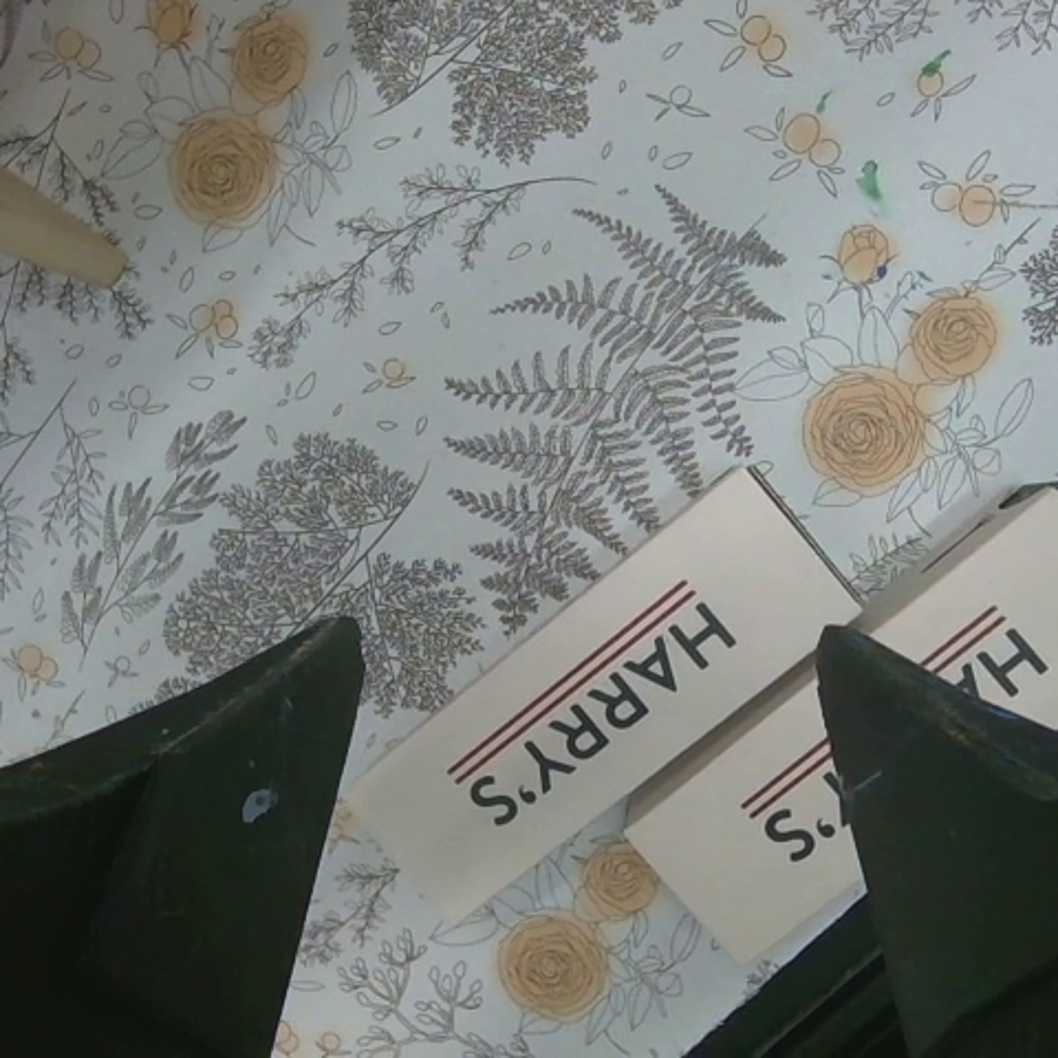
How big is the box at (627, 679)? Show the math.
Real span ≈ 16.3 cm
Edge pixels: (401, 867), (803, 534)
Span in the image = √((803 - 401)² + (867 - 534)²) = 522 px
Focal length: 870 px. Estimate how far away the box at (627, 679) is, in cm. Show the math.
Depth = focal length · real span / span in the image = 870 · 16.3 / 522 = 27.2 cm
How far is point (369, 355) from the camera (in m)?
0.299
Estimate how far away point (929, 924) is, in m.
0.101
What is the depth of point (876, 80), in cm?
27.7
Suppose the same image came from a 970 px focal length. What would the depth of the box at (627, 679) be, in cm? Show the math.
Depth = focal length · real span / span in the image = 970 · 16.3 / 522 = 30.3 cm
